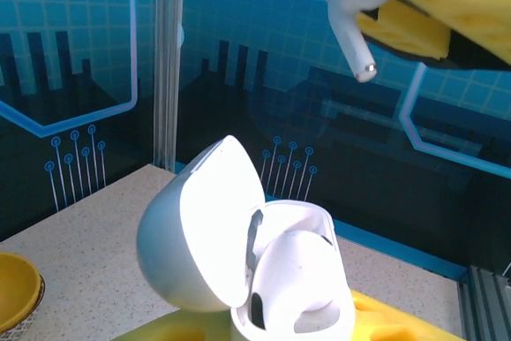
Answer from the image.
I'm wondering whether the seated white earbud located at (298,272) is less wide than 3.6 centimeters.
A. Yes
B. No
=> A. Yes
